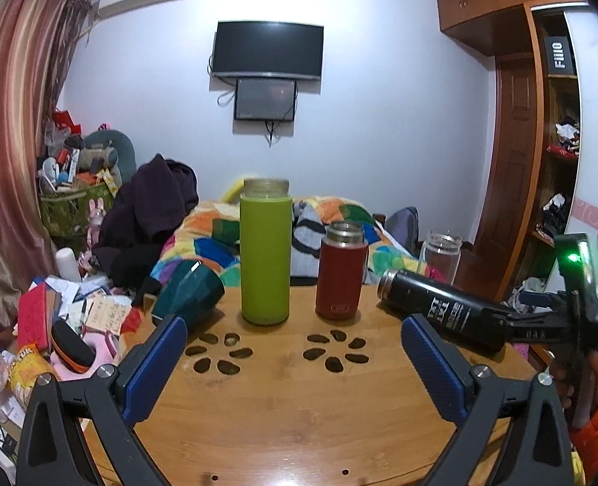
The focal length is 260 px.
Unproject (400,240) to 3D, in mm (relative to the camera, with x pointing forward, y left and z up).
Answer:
(1806, -747, 22)

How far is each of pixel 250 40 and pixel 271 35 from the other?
5.74 inches

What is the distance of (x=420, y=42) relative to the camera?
4.791 feet

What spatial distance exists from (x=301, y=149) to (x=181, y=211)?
1.099 meters

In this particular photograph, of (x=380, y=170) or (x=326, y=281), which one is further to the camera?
(x=380, y=170)

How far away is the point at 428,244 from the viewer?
36.4cm

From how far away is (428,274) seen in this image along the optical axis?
0.367 metres

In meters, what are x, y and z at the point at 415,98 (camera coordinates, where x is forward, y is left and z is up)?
(1.661, -0.929, 1.146)

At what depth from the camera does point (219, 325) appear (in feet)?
1.026

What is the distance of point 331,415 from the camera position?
0.193 meters

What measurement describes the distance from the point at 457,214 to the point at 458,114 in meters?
0.943

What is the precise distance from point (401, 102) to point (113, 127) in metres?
2.203

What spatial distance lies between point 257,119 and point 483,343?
1.687 m

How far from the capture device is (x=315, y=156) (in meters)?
1.769

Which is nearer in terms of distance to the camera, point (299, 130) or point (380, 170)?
point (299, 130)

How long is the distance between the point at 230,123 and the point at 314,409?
5.795 ft

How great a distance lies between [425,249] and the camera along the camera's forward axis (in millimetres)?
368

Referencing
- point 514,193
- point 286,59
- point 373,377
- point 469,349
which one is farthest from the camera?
point 514,193

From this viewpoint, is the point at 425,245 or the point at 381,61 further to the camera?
the point at 381,61

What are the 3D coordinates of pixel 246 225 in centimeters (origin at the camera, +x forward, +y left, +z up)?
(28.4, 5.8, 2.0)

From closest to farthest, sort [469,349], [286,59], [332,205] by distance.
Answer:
[469,349] → [332,205] → [286,59]

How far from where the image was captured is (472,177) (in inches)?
78.45

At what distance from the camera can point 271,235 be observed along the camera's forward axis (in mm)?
287
